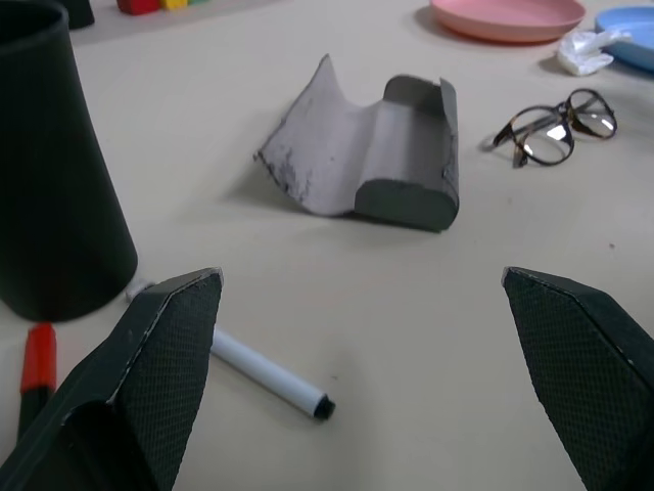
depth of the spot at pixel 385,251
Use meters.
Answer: About 0.217 m.
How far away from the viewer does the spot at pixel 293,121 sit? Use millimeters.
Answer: 259 mm or so.
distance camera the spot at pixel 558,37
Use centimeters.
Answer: Its depth is about 47.0 cm.
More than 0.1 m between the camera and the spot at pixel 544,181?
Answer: yes
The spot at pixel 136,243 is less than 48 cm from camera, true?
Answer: yes
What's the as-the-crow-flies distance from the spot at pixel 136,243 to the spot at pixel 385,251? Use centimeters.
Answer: 13.6 cm or so.
